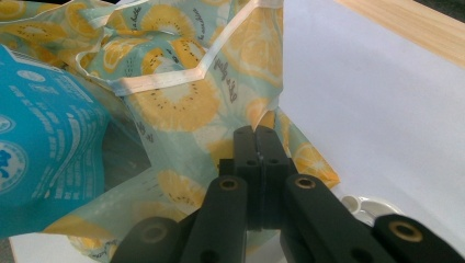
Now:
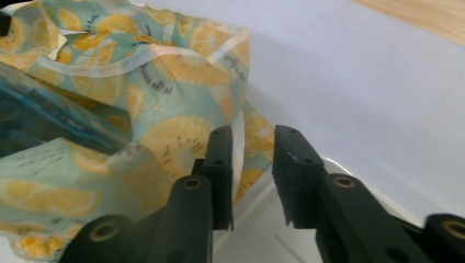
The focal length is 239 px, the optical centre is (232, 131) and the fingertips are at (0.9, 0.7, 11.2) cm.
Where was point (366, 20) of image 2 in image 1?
[426, 63]
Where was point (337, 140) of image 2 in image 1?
[391, 183]
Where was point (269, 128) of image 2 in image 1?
[323, 162]
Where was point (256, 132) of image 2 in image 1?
[310, 163]
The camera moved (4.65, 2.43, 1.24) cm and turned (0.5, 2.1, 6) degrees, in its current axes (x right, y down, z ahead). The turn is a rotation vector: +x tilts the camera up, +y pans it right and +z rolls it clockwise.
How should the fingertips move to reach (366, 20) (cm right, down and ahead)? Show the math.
Match in image 1: (426, 63)
Lens distortion: small
With the camera's turn undone = (426, 63) rotated by (-0.5, -2.1, -6) degrees = (404, 48)
Shift in x = 404 - 366 = 38 px
Pixels from centre = 404 - 232 = 172 px
Depth = (focal length * move right - pixels from centre * move ahead) / shift = (239 * 4.65 - 172 * 1.24) / 38 = (1111.35 - 213.28) / 38 = 898.07 / 38 = 23.6 cm
Right of the camera: about 13.4 cm
Down from the camera: about -11.1 cm
From the fingertips = (right, down, depth) - fingertips = (13.4, -11.1, 23.6) - (0.9, 0.7, 11.2) = (12.5, -11.8, 12.4) cm
Between the fingers? no
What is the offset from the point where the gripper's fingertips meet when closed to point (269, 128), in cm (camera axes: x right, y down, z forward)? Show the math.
Match in image 1: (323, 162)
Lens distortion: small
With the camera's turn undone = (323, 162) rotated by (-0.5, -2.1, -6) degrees = (316, 155)
Shift in x = 316 - 269 = 47 px
Pixels from centre = 316 - 232 = 84 px
Depth = (focal length * move right - pixels from centre * move ahead) / shift = (239 * 4.65 - 84 * 1.24) / 47 = (1111.35 - 104.16) / 47 = 1007.19 / 47 = 21.4 cm
Right of the camera = (x - centre x) * depth / focal length = (269 - 232) * 21.4 / 239 = 3.3 cm
Down from the camera = (y - centre y) * depth / focal length = (128 - 131) * 21.4 / 239 = -0.3 cm
From the fingertips = (right, down, depth) - fingertips = (3.3, -0.3, 21.4) - (0.9, 0.7, 11.2) = (2.4, -1.0, 10.2) cm
Between the fingers? no
